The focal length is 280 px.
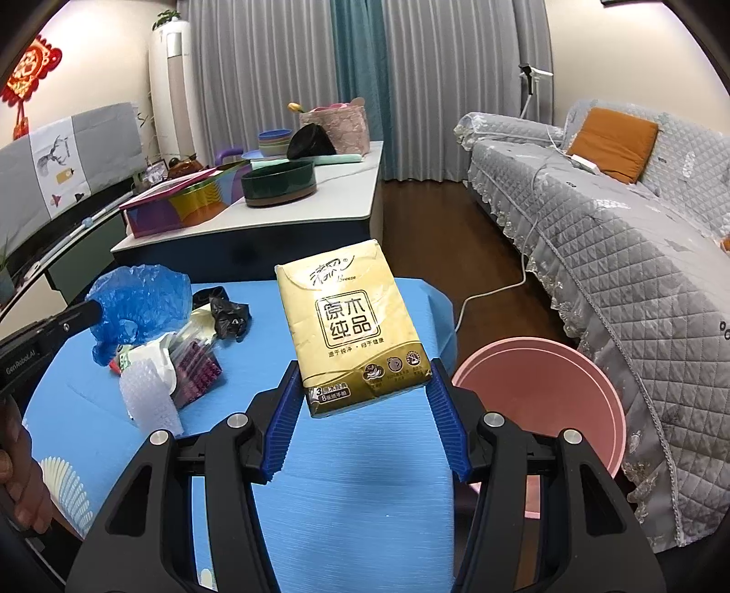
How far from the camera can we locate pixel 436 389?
0.334ft

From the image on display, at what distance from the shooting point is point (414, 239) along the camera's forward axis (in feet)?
4.06

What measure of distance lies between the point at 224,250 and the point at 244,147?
6.785 feet

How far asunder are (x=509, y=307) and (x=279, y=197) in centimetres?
74.3

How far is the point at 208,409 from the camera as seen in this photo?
25.2cm

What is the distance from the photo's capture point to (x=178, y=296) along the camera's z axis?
0.713ft

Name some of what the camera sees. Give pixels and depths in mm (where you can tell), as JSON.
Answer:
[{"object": "yellow tissue pack", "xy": [351, 328], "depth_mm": 112}, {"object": "white foam net", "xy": [151, 402]}, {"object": "dark red packet", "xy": [199, 377], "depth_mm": 266}, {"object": "pink bin", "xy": [543, 402], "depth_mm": 358}, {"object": "grey quilted sofa", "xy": [616, 237]}]

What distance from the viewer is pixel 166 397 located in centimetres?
21.2

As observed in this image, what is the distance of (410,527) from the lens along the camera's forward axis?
0.16 meters

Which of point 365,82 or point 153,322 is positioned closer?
point 153,322

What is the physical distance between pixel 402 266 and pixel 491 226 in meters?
0.63

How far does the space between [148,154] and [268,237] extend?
1.95m

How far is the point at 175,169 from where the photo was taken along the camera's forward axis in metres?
0.49

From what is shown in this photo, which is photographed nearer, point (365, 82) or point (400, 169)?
point (365, 82)

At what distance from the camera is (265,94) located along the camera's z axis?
1658mm

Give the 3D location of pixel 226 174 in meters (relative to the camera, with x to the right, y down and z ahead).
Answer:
(-0.279, -0.252, 0.477)

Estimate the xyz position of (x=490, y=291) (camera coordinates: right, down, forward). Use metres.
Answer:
(0.432, -0.027, 0.895)

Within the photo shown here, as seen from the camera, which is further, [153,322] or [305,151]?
[305,151]
